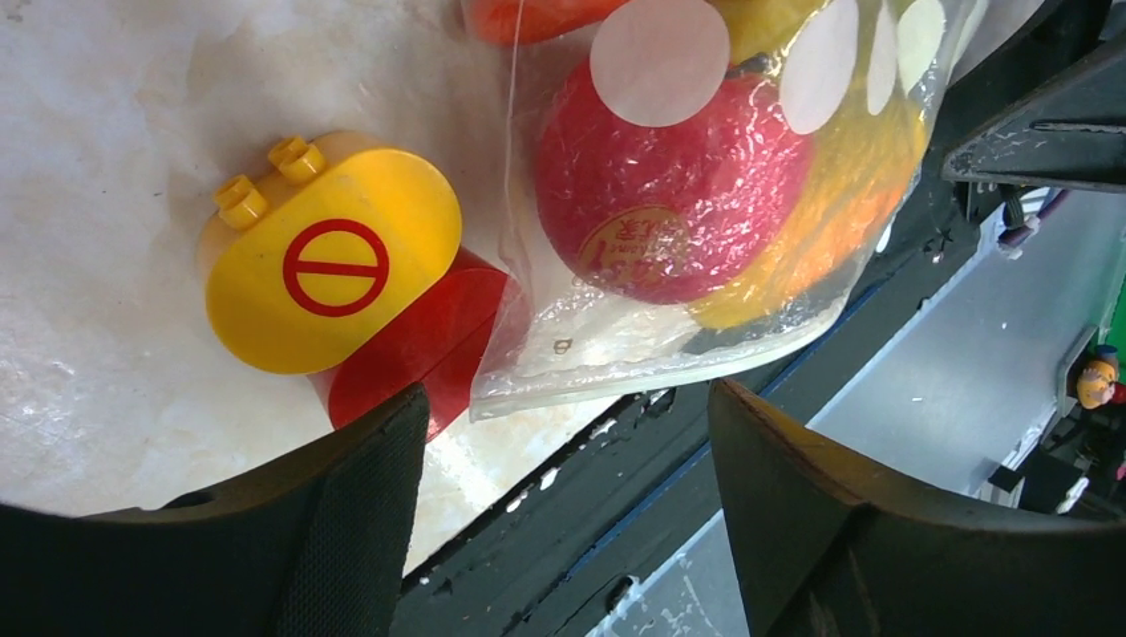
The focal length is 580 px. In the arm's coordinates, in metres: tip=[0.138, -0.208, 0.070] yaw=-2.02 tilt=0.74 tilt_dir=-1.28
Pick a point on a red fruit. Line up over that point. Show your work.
Red fruit: pixel (667, 199)
Going straight down, the gripper lands at: (546, 373)
Error right in the picture ≈ 0.022 m
Error up in the picture ≈ 0.049 m
Picture right, in the arm's axes = (cos(yaw), sin(yaw)) = (cos(-2.02), sin(-2.02)) = (-0.434, -0.901)
Picture up, in the arm's axes = (-sin(yaw), cos(yaw)) = (0.901, -0.434)
Move = error right × picture right + error up × picture up = 0.022 × (-0.434, -0.901) + 0.049 × (0.901, -0.434) = (0.035, -0.041) m
New position = tip + move = (0.138, -0.208) + (0.035, -0.041) = (0.173, -0.249) m
Length of the move = √(0.035² + (-0.041)²) = 0.054 m
Already lined up (within 0.02 m)? 0.054 ≥ 0.02, so no
